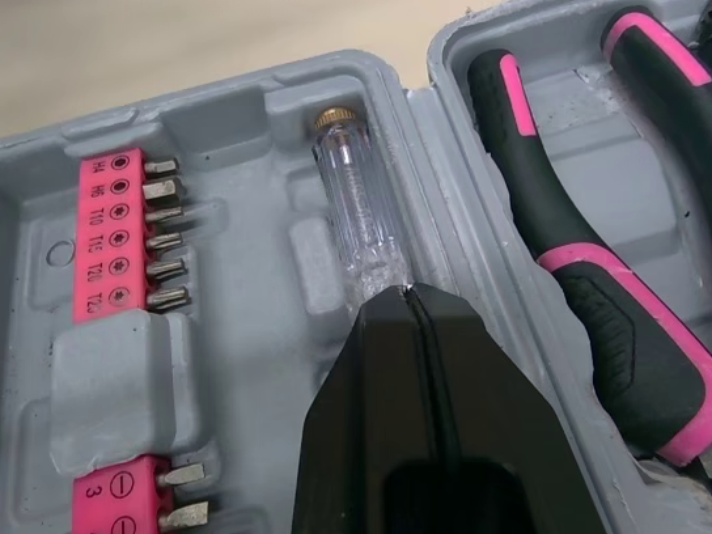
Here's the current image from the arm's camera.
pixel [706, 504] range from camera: 8.5 centimetres
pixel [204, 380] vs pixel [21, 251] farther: pixel [21, 251]
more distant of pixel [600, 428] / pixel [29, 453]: pixel [29, 453]
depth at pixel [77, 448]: 9.9 centimetres
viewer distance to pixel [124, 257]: 11.8 centimetres
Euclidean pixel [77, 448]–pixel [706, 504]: 11.3 centimetres
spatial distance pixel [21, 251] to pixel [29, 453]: 5.3 centimetres
